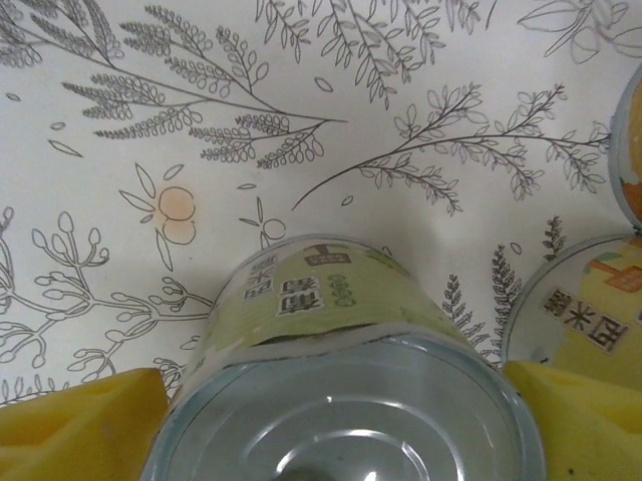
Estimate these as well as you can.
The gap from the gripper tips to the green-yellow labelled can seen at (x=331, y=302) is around 3cm.
